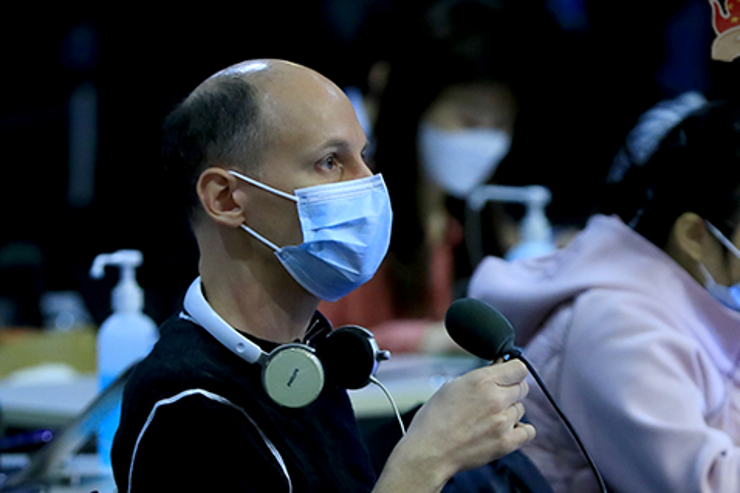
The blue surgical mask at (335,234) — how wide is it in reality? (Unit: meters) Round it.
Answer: approx. 0.16 meters
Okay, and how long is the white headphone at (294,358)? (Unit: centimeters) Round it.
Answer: approx. 17 centimeters
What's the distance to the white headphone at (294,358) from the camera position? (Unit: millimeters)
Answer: approx. 1487 millimeters
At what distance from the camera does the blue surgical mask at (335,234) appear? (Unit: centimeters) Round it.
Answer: approx. 158 centimeters
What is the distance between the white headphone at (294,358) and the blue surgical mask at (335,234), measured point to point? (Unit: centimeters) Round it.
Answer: approx. 15 centimeters
